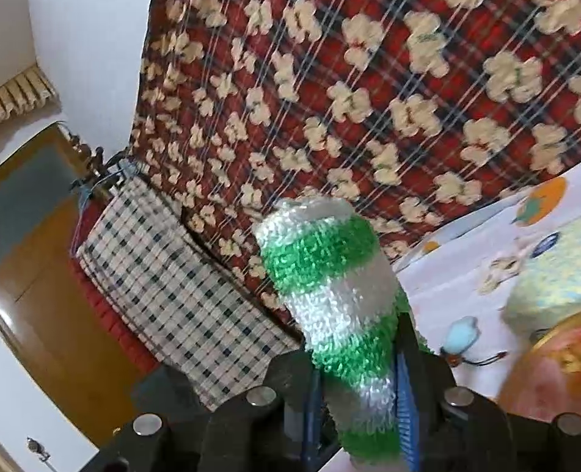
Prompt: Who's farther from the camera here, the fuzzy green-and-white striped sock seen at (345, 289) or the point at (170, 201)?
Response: The point at (170, 201).

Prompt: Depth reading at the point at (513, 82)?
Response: 352 millimeters.

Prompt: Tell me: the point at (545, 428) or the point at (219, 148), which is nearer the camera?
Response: The point at (545, 428).

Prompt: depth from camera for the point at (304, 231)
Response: 107 millimeters.

